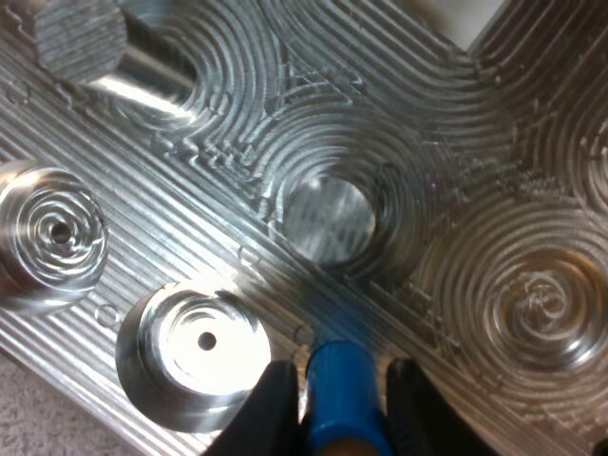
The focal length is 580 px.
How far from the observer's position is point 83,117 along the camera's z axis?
145 millimetres

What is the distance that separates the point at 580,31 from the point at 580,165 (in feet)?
0.102

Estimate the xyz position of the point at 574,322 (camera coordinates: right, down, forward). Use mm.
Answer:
(65, 21, 145)

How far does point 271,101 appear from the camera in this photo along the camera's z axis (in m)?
0.141

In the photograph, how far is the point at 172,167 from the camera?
14.5 centimetres

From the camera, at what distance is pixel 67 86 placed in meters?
0.144

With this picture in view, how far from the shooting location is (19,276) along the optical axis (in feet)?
0.500

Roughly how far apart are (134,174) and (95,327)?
0.042m

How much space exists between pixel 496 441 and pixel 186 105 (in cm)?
11.5

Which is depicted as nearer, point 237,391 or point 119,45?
point 119,45

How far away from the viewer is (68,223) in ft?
0.489

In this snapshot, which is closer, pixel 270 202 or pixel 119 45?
pixel 119 45

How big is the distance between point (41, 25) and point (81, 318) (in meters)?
0.077

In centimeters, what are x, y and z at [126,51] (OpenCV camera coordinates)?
(-3.4, -3.4, 10.7)

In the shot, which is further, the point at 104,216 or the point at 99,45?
the point at 104,216

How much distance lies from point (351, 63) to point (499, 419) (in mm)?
97

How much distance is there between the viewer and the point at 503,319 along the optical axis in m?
0.146

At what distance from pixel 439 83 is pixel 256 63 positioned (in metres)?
0.044

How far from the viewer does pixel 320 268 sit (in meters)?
0.147

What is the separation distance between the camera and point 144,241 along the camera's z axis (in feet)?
0.486

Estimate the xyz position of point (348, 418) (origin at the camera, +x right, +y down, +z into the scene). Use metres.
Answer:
(0.006, 0.031, 0.097)
